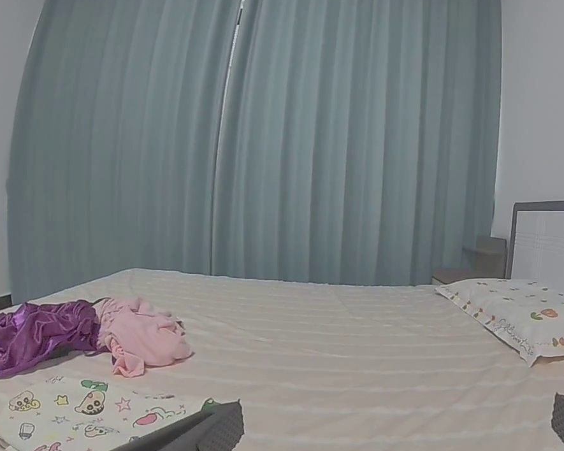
- the point at (x=429, y=416) camera distance: 47 cm
- the point at (x=414, y=87) depth estimate: 174 cm
- far object the point at (x=386, y=145) vs the point at (x=539, y=248): the point at (x=386, y=145)
- the point at (x=325, y=288) depth from viewpoint: 147 cm
